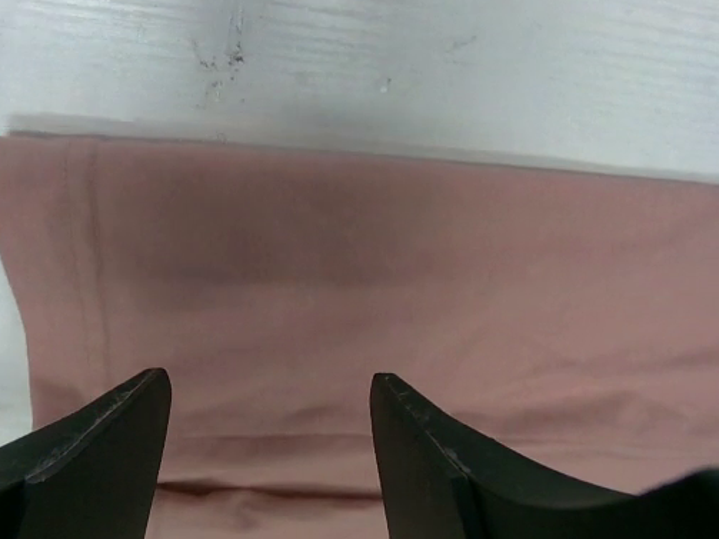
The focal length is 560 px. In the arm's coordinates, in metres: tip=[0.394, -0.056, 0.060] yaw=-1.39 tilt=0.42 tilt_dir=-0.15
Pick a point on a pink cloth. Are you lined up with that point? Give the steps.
Pink cloth: at (571, 310)
Going straight down, the gripper lands at: (257, 317)
Offset right in the picture ≈ 0.105 m
Offset up in the picture ≈ -0.002 m
Picture right, in the arm's axes = (cos(yaw), sin(yaw)) = (cos(-1.39), sin(-1.39)) = (0.180, -0.984)
Picture up, in the arm's axes = (-sin(yaw), cos(yaw)) = (0.984, 0.180)
Move = offset right × picture right + offset up × picture up = 0.105 × (0.180, -0.984) + (-0.002) × (0.984, 0.180) = (0.017, -0.104) m
Target = tip + move = (0.394, -0.056) + (0.017, -0.104) = (0.411, -0.160) m
Distance to move = √(0.017² + (-0.104)²) = 0.105 m
Lined up (within 0.02 m)? 0.105 ≥ 0.02, so no
